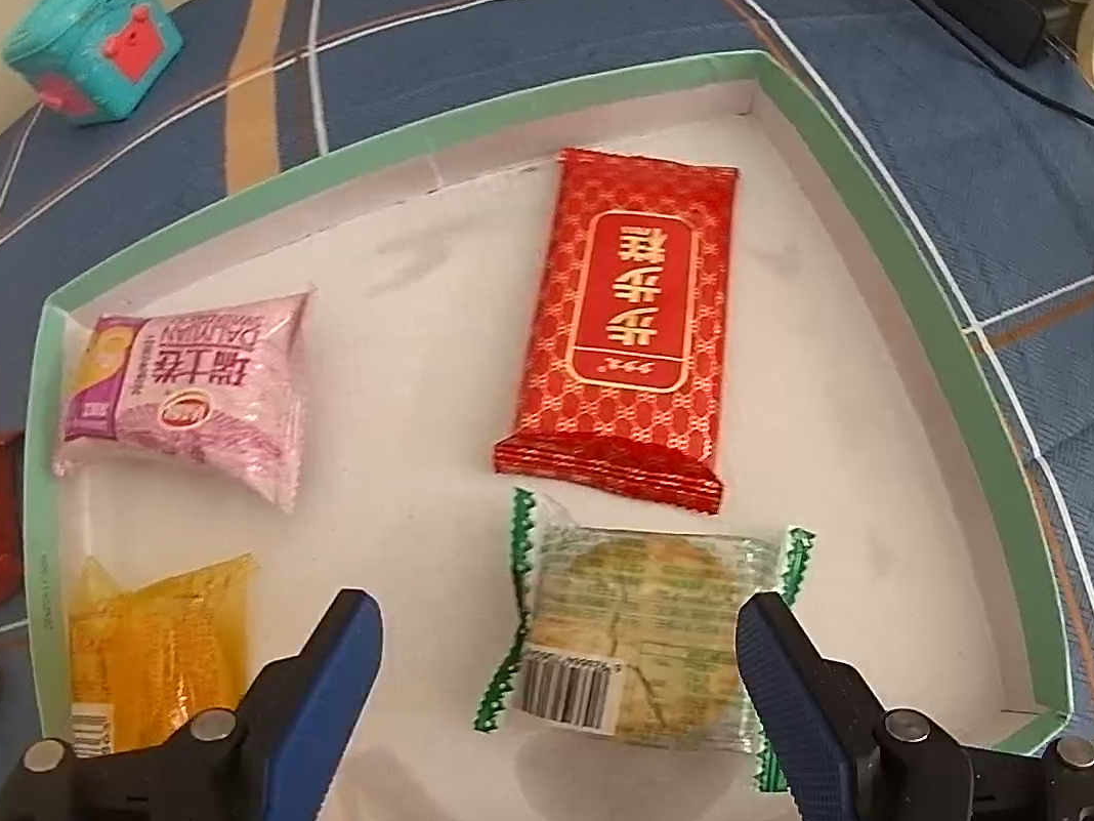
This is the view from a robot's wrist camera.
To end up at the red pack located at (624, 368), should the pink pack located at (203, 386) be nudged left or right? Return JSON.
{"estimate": "right"}

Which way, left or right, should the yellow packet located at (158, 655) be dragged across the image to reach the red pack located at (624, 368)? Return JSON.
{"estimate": "right"}

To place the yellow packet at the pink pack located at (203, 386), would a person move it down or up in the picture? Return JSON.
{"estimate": "up"}

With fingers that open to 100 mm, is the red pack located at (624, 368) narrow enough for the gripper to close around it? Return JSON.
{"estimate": true}

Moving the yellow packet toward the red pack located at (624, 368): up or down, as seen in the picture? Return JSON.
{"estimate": "up"}

